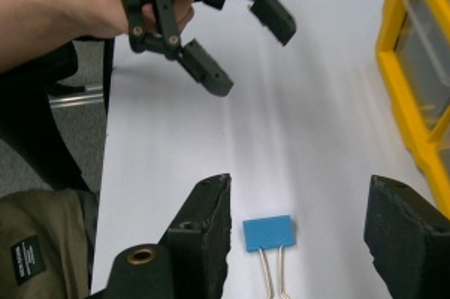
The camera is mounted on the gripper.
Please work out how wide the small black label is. Around 30 mm
